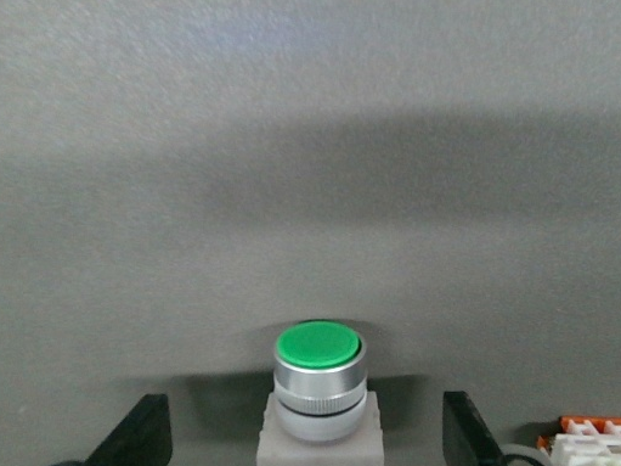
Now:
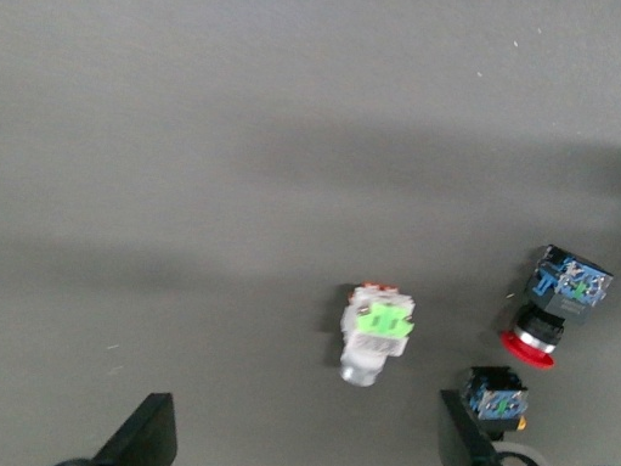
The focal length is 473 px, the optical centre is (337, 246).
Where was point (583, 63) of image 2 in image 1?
out of view
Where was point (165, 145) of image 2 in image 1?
[160, 233]
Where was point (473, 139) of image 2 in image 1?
out of view
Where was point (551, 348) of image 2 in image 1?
out of view
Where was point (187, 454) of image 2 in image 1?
out of view
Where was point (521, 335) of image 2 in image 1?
out of view
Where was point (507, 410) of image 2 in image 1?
out of view
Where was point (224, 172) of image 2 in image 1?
[272, 263]
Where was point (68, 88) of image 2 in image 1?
out of view
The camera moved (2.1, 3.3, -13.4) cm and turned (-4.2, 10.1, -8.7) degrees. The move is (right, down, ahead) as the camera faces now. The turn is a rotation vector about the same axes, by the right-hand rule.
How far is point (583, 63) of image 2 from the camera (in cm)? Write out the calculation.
Match in image 1: out of view, so can't triangulate
Estimated depth ≈ 27.2 cm
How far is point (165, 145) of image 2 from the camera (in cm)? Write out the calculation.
Match in image 1: (160, 233)
Lens distortion: small
Without the rotation = (160, 233) rotated by (4.2, -10.1, 8.7) degrees = (63, 160)
Disparity in x = 63 - 165 = -102 px
Pixels from centre = 63 - 337 = -274 px
Depth = (focal length * move right - pixels from centre * move ahead) / disparity = (473 * 2.1 - (-274) * (-13.4)) / (-102) = (993.3 - 3671.6) / (-102) = -2678.3 / (-102) = 26.3 cm
